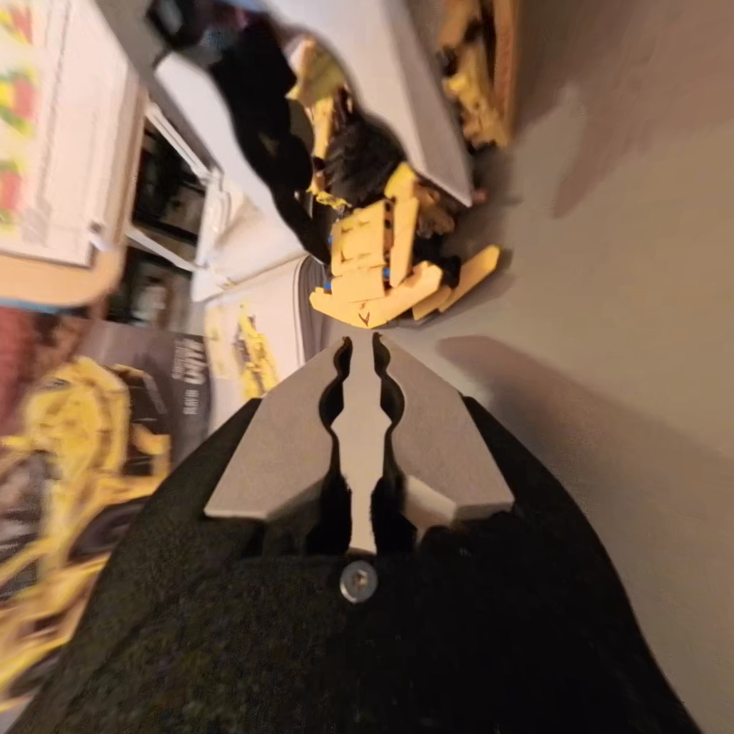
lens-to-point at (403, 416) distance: 87mm
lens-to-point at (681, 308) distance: 103mm
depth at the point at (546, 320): 132mm
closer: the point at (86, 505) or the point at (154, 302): the point at (86, 505)
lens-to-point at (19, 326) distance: 292mm
